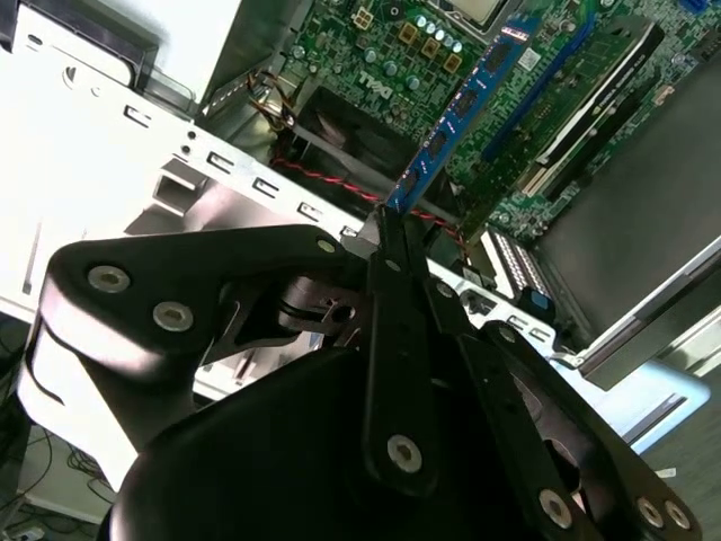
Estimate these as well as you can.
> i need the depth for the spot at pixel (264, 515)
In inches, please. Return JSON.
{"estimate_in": 2.2}
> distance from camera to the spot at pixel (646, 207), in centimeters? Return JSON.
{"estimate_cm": 28.4}
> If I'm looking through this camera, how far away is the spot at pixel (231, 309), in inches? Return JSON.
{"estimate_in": 3.7}
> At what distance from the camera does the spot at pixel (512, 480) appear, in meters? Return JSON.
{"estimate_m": 0.068}
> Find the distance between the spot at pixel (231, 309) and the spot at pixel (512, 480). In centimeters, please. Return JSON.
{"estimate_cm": 6.2}
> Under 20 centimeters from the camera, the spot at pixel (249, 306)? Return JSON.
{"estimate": true}
